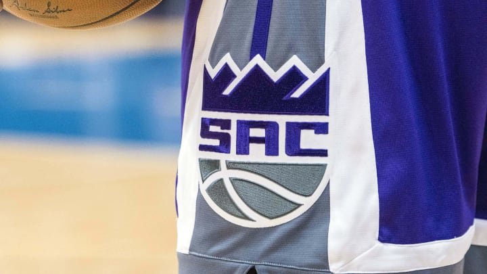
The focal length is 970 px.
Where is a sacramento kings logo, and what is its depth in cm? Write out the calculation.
Location: (264, 141)
Edge pixels: (257, 226), (269, 66)
Apparent span = sqrt((269 - 257)^2 + (226 - 66)^2) = 160 px
Real span: about 14.1 cm
Distance from the camera = focal length * real span / apparent span = 970 * 14.1 / 160 = 85.5 cm
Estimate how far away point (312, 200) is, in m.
0.84
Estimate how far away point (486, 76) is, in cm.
86.7
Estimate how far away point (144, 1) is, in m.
1.04
